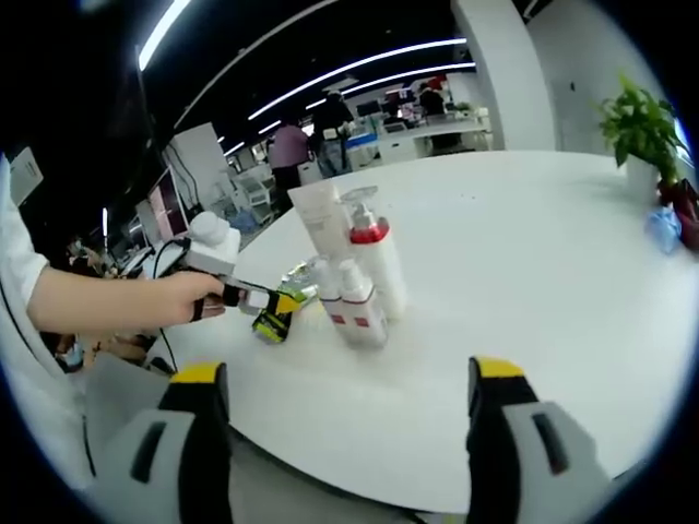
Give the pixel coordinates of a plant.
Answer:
(639, 131)

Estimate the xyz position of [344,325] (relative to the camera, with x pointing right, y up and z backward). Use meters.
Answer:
(-0.003, -0.073, -0.252)

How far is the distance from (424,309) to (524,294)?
0.14 metres

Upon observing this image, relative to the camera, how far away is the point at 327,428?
188 millimetres

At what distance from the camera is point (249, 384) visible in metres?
0.26

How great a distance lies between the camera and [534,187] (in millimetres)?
440

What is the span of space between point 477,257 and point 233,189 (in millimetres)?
3953

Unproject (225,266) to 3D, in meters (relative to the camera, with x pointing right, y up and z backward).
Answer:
(-0.153, -0.007, -0.259)

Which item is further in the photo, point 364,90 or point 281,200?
point 364,90

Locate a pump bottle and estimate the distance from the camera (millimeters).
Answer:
(377, 268), 239 millimeters

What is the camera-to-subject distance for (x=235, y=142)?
169.77 inches

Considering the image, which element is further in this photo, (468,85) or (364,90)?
(364,90)

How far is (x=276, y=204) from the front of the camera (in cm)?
343.5

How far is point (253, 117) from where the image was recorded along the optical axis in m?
4.07

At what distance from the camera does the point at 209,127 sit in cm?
351.8

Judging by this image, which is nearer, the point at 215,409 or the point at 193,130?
the point at 215,409

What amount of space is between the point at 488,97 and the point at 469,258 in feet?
9.13

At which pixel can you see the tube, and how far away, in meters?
(319, 218), 0.245 meters

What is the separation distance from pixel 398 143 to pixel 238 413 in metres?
2.46

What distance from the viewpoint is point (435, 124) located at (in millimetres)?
2808
